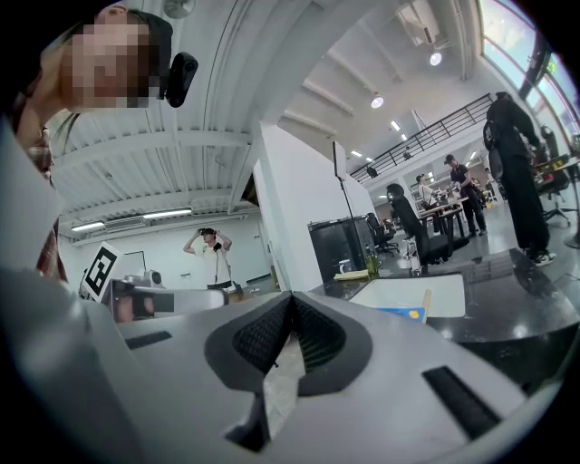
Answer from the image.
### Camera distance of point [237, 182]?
266.5 centimeters

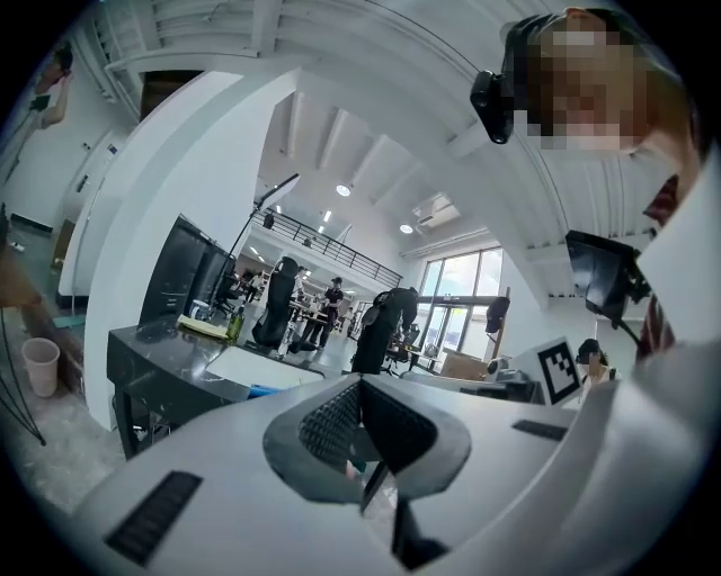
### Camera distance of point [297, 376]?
65.1 centimeters

